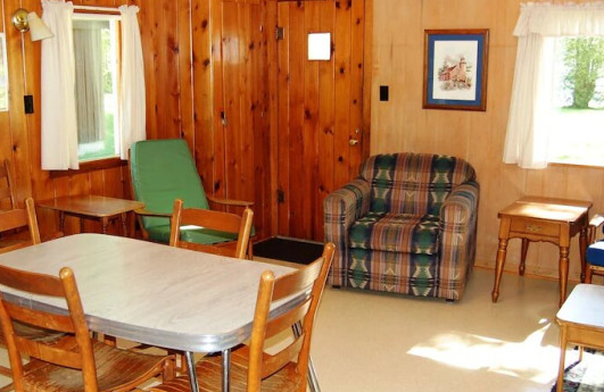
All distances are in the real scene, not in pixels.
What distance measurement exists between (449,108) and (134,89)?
7.64 ft

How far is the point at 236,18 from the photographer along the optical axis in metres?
5.98

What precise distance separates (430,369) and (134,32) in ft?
10.5

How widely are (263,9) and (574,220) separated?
9.90 ft

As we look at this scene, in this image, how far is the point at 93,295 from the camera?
2645 mm

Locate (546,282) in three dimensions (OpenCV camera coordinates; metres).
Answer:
(1.71, 0.61, 5.54)

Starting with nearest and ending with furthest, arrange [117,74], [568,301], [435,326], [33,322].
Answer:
[33,322] < [568,301] < [435,326] < [117,74]

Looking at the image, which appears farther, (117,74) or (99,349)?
(117,74)

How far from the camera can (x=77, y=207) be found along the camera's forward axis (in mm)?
4771

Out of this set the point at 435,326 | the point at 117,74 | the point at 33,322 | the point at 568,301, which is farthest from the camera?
the point at 117,74

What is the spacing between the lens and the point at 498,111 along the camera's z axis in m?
5.65

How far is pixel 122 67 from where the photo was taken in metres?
5.54

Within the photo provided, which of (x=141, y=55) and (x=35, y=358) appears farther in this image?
(x=141, y=55)

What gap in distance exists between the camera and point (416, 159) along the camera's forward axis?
221 inches

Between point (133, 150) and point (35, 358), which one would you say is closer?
point (35, 358)

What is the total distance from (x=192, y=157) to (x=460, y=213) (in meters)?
2.13

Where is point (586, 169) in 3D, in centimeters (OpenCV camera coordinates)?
(193, -18, 540)

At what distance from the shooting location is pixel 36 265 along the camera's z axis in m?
3.00

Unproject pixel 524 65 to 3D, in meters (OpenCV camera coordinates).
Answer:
(1.53, -0.90, 5.43)

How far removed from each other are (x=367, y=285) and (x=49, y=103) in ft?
7.93

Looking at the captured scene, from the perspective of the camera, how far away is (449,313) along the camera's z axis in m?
4.88

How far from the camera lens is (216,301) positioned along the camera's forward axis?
2.60 metres

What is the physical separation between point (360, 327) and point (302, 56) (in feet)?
8.62
